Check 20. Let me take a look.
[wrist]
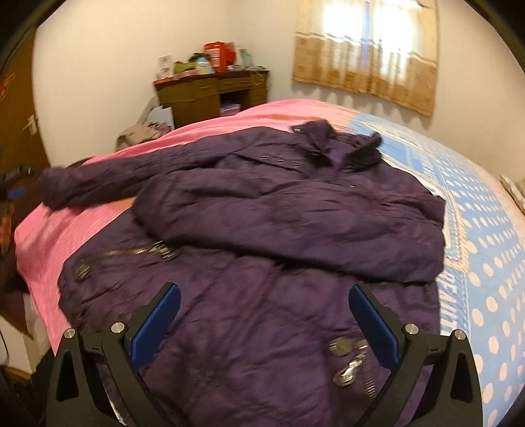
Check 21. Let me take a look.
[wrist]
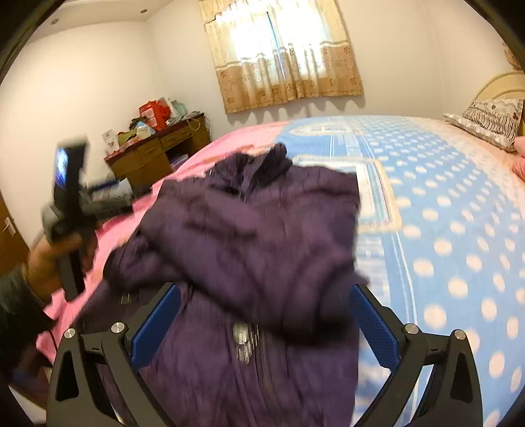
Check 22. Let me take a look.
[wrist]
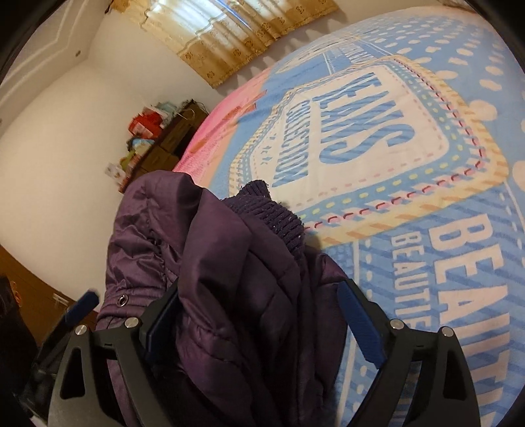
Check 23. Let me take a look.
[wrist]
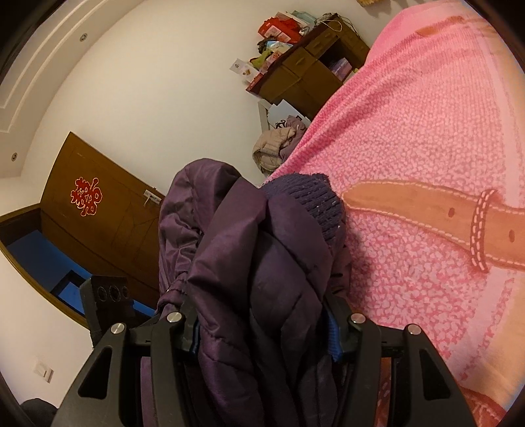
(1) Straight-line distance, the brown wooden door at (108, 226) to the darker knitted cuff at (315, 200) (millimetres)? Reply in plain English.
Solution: Close to 1743 millimeters.
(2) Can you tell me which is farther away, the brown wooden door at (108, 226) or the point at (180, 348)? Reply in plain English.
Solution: the brown wooden door at (108, 226)
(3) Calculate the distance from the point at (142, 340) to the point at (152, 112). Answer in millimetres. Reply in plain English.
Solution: That's roughly 1693 millimeters.
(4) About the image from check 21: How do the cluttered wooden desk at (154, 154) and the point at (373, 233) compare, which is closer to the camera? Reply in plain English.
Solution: The point at (373, 233) is in front.
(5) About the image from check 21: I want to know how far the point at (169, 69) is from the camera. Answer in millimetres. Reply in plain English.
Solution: Depth: 1726 millimeters.
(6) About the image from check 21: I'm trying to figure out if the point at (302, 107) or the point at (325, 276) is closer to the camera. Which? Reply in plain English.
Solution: The point at (325, 276) is the nearer one.
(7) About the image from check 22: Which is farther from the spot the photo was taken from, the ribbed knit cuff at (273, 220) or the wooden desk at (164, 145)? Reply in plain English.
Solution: the wooden desk
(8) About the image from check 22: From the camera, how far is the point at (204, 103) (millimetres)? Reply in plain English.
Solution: 1823 millimeters or so.
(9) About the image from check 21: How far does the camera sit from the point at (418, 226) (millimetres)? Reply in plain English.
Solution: I'd estimate 233 millimeters.
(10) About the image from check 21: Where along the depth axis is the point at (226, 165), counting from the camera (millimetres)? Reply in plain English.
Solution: 459 millimeters from the camera.
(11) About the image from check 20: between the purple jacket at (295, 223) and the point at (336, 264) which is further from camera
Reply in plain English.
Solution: I'd go with the purple jacket at (295, 223).
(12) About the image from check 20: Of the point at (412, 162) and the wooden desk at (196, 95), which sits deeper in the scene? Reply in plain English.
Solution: The wooden desk at (196, 95) is further.
